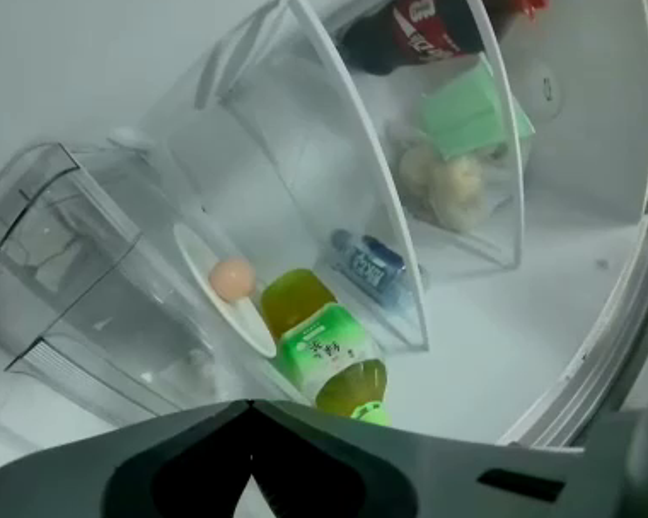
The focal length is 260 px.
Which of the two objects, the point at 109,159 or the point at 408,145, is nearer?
the point at 109,159

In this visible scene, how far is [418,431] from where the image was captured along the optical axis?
278 mm

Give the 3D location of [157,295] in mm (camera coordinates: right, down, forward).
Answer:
(-98, 21, 130)

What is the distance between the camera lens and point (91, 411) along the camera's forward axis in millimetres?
139

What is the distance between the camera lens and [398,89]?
0.429 meters

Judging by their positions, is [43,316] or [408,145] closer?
[43,316]

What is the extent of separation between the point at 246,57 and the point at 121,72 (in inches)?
6.20

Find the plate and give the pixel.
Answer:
(207, 285)

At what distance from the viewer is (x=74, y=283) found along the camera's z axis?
96 mm

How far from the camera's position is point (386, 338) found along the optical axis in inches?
15.38

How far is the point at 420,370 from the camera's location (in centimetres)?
33.6

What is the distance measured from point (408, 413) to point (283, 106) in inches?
18.97

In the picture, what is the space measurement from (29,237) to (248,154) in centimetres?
36.1

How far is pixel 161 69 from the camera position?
4.45 inches

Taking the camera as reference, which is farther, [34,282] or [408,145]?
[408,145]

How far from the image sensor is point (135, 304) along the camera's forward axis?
12.2cm

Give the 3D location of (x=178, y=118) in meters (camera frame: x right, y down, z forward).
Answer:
(-0.197, -0.210, 0.306)

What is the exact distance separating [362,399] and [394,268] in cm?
20.5
